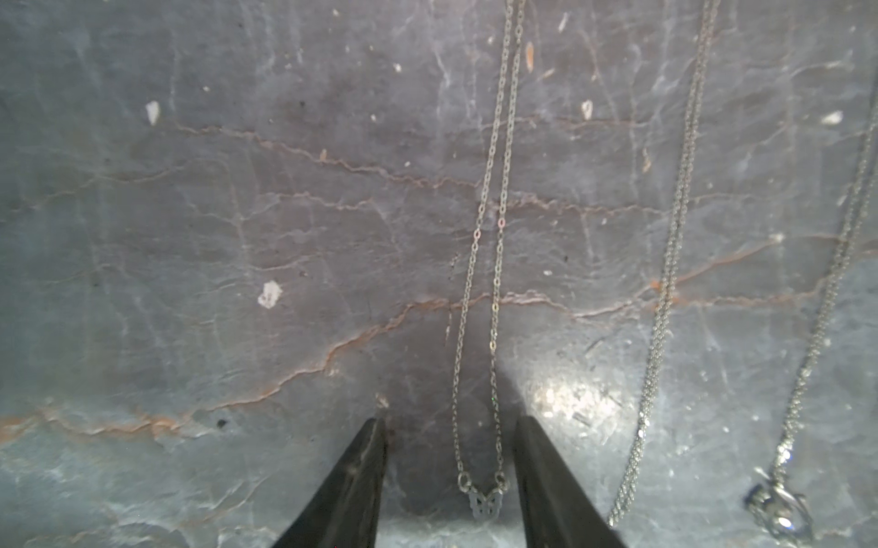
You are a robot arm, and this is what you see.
**Question:** So how far away from us is the butterfly pendant at pixel (486,505) in this picture? [cm]
**Answer:** 9.9

**Question:** From the jaws, how far left or right is the butterfly pendant at pixel (486,505)? [cm]
**Answer:** 1.4 to the right

**Question:** Along the gripper's own up/down axis, how far is the butterfly pendant at pixel (486,505) from the gripper's pointing line? [cm]
**Answer:** 2.1 down

